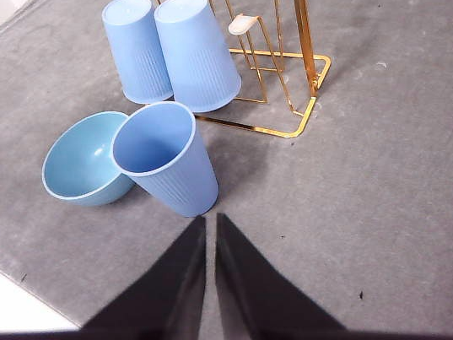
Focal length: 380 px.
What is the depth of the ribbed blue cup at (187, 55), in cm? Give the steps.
Physical span ≈ 6.6 cm
Opposite edges: (166, 64), (224, 41)
Span in pixels = √((224 − 166)² + (64 − 41)²) = 62 px
Depth = focal length × physical span ÷ span in pixels = 380 × 6.6 ÷ 62 = 40.5 cm
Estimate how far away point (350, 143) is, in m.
0.389
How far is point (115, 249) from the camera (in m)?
0.406
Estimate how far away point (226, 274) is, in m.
0.096
